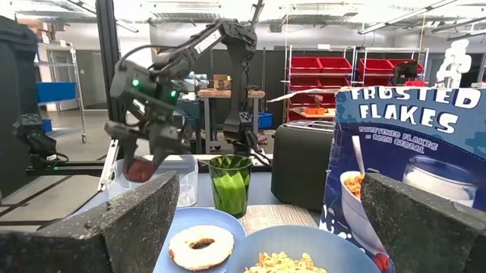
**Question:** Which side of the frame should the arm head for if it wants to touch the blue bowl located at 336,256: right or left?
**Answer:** right

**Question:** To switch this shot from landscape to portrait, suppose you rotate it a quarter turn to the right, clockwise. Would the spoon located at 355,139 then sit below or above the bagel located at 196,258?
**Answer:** below

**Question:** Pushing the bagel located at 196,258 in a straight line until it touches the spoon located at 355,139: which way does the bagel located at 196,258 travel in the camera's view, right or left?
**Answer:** right

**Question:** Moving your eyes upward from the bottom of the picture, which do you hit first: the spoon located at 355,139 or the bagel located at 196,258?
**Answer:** the bagel

